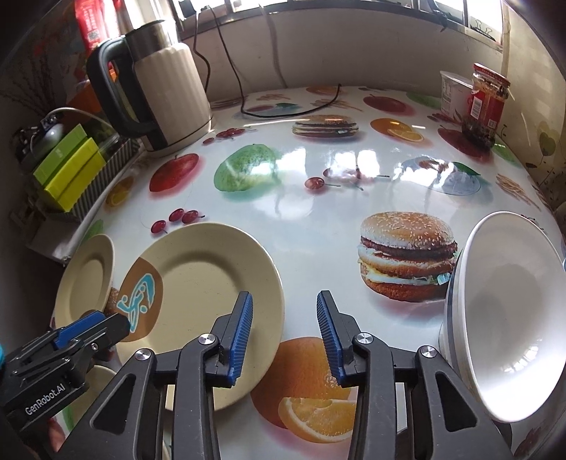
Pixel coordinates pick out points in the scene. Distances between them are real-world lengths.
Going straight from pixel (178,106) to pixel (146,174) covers 0.122 m.
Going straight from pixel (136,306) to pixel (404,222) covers 0.242 m.
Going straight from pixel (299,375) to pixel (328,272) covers 0.076 m.
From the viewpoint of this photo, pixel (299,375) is 0.119 m away.
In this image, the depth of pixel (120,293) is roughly 0.150 m.
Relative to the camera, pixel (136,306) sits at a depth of 0.149 m.
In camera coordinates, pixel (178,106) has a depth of 0.267 m.
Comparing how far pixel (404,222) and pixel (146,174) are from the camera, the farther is pixel (146,174).
